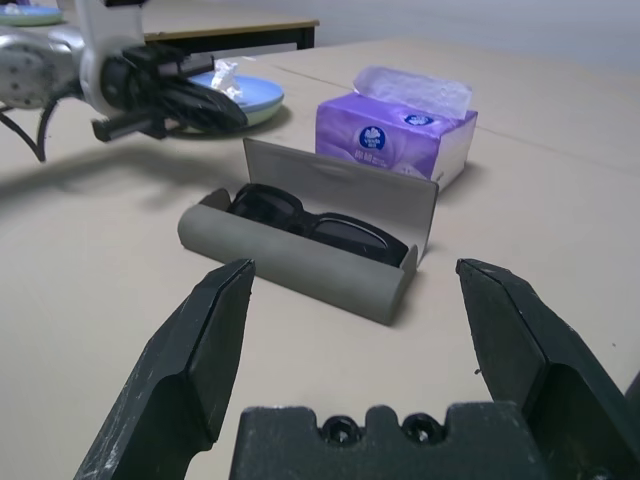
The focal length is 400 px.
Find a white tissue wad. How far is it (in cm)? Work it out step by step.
Location: (421, 92)
Opposite edges: (356, 78), (469, 103)
Apparent size = √((469 - 356)² + (103 - 78)²) = 116 px
Real size ≈ 10.7 cm
Distance = focal length × real size / apparent size = 400 × 10.7 / 116 = 36.9 cm
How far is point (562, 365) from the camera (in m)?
0.075
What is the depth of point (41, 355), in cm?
19.4
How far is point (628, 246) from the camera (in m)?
0.296
